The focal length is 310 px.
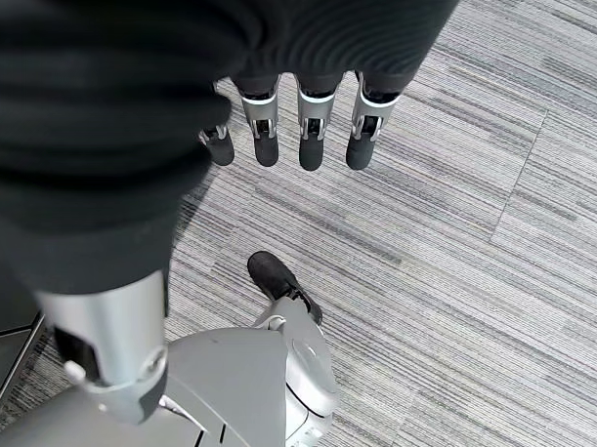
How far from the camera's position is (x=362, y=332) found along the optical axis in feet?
1.871

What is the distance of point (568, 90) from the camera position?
645mm

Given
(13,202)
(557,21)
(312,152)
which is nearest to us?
(13,202)

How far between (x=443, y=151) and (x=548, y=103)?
0.754 feet

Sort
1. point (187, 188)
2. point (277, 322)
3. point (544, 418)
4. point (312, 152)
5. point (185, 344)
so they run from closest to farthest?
1. point (187, 188)
2. point (185, 344)
3. point (312, 152)
4. point (277, 322)
5. point (544, 418)

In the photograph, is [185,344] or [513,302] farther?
[513,302]

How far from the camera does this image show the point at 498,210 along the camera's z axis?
0.604 metres

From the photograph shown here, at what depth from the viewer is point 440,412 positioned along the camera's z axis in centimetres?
54.3

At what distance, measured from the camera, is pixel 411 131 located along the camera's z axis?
64.3 cm

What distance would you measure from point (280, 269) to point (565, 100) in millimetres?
655

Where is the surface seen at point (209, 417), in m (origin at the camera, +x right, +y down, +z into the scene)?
(-0.038, 0.082, 0.127)

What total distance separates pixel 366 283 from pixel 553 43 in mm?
629

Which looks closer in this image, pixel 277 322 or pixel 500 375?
pixel 277 322

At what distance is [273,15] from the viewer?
6.5 centimetres

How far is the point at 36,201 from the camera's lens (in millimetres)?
49

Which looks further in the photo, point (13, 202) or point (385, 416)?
point (385, 416)

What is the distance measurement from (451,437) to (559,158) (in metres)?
0.555

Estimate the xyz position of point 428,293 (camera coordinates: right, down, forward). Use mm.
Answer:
(240, 130, 579)

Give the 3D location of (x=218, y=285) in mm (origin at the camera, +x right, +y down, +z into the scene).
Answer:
(-159, 123, 602)

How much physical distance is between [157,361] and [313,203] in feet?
1.813

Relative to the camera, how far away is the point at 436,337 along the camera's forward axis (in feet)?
1.852

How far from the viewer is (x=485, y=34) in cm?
67.6

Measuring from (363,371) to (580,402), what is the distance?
374 millimetres
